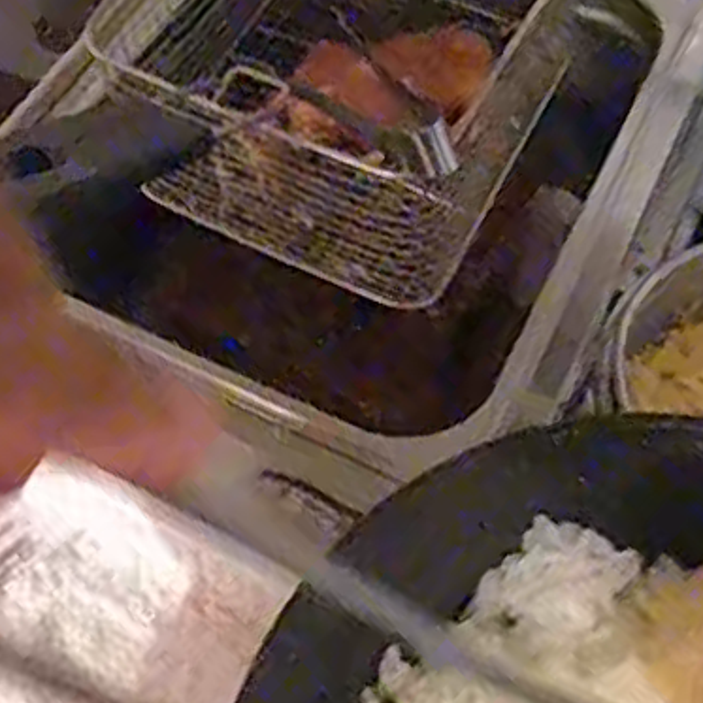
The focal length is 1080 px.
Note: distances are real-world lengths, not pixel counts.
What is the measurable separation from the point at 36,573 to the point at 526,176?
36.9cm

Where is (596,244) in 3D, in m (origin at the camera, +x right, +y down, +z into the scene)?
(0.113, -0.049, 0.494)

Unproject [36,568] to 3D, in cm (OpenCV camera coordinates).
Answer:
(-16.9, 11.6, 58.4)

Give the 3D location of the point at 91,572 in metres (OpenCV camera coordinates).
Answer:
(-0.141, 0.119, 0.592)

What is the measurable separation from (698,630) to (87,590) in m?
0.425

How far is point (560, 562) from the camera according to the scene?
10.03 inches

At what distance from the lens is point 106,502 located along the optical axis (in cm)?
60.3

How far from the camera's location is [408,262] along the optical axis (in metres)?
0.525

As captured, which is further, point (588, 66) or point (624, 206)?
point (588, 66)

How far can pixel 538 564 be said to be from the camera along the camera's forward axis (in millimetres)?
256

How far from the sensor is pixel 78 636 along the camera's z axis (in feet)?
1.929

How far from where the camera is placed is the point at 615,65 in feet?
1.961

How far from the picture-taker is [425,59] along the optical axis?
58.0cm

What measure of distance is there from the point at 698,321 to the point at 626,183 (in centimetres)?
12.8

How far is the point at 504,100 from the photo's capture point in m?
0.585

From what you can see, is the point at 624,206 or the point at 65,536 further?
the point at 65,536

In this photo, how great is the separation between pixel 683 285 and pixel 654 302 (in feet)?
0.061

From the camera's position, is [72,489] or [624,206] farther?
[72,489]

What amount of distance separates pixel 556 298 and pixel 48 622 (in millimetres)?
320

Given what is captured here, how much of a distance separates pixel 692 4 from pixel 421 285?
0.229 metres

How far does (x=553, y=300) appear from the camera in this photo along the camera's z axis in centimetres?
48.8
